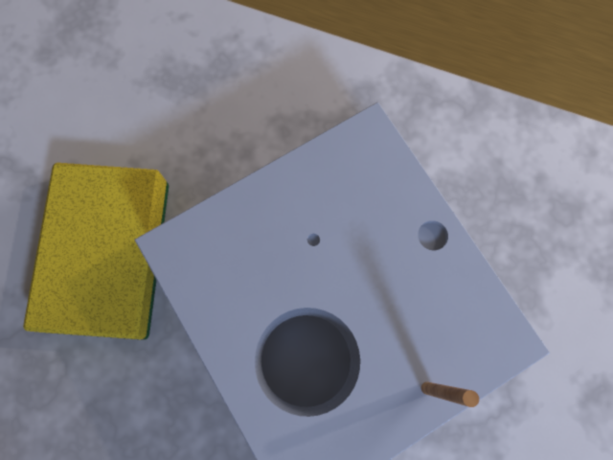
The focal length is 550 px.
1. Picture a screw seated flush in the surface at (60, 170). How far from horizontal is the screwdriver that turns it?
Roughly 88 deg.
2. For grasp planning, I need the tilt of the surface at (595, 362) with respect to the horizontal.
Roughly 0 deg.
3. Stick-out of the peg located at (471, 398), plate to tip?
Roughly 6 centimetres.
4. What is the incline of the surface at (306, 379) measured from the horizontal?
Roughly 0 deg.
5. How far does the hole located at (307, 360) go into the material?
Roughly 5 centimetres.
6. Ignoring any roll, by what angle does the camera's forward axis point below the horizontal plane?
Roughly 77 deg.
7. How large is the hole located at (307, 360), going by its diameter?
Roughly 5 centimetres.
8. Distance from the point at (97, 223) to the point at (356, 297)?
Roughly 15 centimetres.
